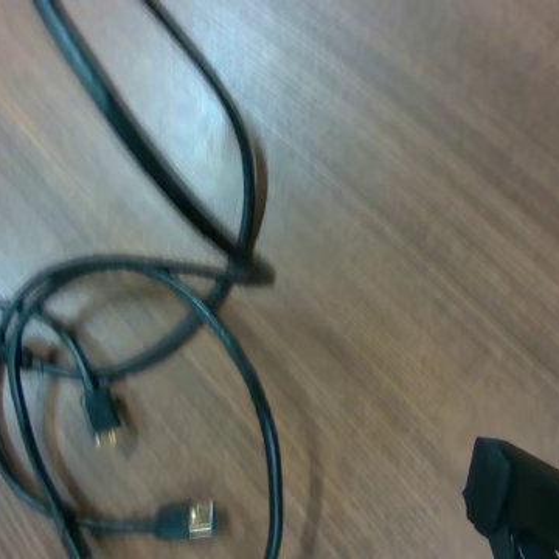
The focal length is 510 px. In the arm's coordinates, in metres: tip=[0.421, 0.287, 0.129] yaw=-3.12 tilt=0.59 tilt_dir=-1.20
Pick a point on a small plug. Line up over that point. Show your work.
Small plug: at (185, 519)
Spot straight below the gripper: (306, 391)
Offset right in the image ≈ -0.057 m
Offset up in the image ≈ -0.060 m
Image right, in the arm's axes = (cos(yaw), sin(yaw)) = (cos(-3.12), sin(-3.12)) = (-1.000, -0.022)
Image up, in the arm's axes = (-sin(yaw), cos(yaw)) = (0.022, -1.000)
Move = offset right × image right + offset up × image up = -0.057 × (-1.000, -0.022) + (-0.060) × (0.022, -1.000) = (0.056, 0.061) m
Target = tip + move = (0.421, 0.287) + (0.056, 0.061) = (0.477, 0.348) m
Distance to move = √(0.056² + 0.061²) = 0.083 m
Lined up to begin with (within 0.02 m)? 0.083 ≥ 0.02, so no
